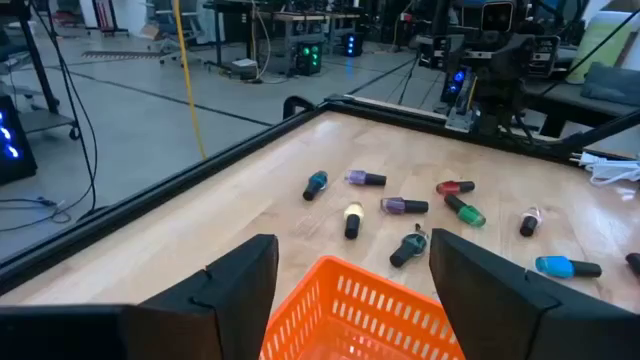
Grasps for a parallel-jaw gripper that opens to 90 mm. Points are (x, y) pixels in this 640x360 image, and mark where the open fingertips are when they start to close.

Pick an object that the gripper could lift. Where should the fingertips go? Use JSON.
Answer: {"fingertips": [[381, 196], [412, 223]]}

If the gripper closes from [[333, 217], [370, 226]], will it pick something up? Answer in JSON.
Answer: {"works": true}

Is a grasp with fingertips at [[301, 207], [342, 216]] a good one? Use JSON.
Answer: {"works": false, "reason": "finger_hits_object"}

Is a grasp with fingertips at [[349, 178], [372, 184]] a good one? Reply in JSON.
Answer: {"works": false, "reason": "finger_hits_object"}

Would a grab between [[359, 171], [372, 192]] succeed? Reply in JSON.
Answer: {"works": true}

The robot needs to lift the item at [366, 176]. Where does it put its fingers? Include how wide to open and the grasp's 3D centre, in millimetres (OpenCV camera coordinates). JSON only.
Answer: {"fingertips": [[343, 177], [388, 185]], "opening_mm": 68, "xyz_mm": [66, -3, 497]}

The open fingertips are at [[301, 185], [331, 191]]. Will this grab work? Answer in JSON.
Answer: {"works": true}

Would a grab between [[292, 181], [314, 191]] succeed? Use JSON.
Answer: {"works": false, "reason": "finger_hits_object"}

